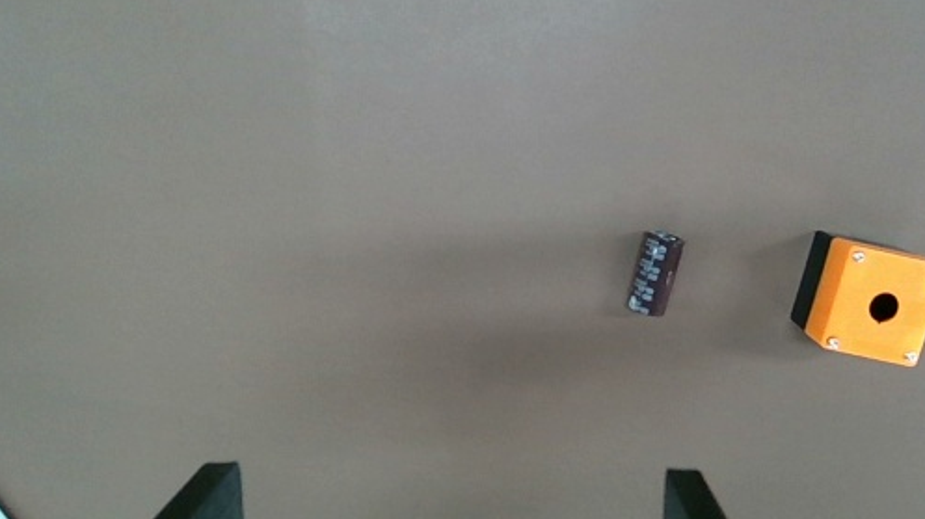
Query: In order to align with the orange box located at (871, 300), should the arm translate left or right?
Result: Right.
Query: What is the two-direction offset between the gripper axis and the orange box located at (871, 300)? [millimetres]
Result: 274 mm right; 35 mm down.
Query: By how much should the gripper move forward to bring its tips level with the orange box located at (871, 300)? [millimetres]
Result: 343 mm.
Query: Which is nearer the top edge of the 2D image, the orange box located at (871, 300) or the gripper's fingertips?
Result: The orange box located at (871, 300).
